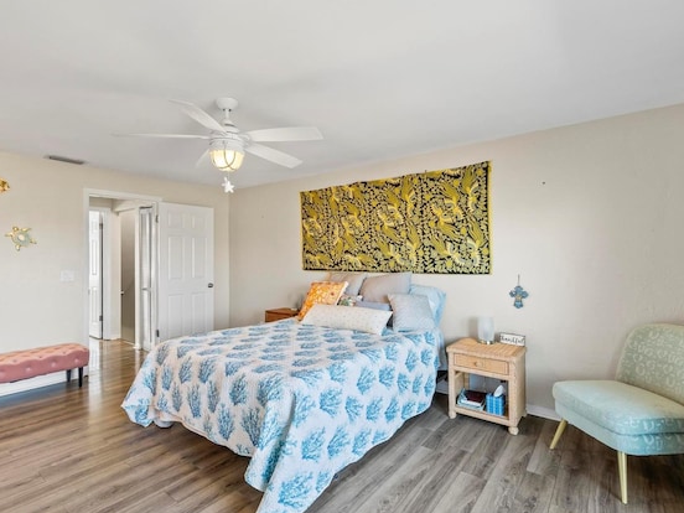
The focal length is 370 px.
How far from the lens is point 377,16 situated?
1.61 m

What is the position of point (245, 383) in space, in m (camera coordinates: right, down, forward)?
(-0.55, 0.73, 2.10)

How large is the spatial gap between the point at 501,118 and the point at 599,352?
6.37 feet

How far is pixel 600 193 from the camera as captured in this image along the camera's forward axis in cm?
284

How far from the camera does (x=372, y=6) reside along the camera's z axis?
1.55 meters

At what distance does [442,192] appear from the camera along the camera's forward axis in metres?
3.56

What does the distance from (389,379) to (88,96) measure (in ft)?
9.01

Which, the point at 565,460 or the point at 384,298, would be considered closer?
the point at 565,460

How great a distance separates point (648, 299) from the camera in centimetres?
267

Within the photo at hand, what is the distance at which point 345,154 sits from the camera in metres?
3.74

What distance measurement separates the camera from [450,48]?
187 centimetres

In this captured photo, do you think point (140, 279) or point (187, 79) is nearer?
point (187, 79)

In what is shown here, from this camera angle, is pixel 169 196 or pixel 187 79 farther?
pixel 169 196

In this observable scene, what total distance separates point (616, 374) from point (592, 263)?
2.69 feet

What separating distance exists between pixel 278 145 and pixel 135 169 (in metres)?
2.07

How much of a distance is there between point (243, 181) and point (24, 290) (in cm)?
271

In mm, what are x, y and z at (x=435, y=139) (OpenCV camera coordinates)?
(835, -1049, 3288)

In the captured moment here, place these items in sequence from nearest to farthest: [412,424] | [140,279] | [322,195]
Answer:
[412,424], [322,195], [140,279]

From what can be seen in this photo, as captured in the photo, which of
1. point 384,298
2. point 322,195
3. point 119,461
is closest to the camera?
point 119,461

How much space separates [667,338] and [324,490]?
2349mm

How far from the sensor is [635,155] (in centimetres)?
272

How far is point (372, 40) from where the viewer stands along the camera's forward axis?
1.78 metres

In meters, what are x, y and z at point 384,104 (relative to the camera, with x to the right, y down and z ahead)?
(0.30, -1.06, 2.55)
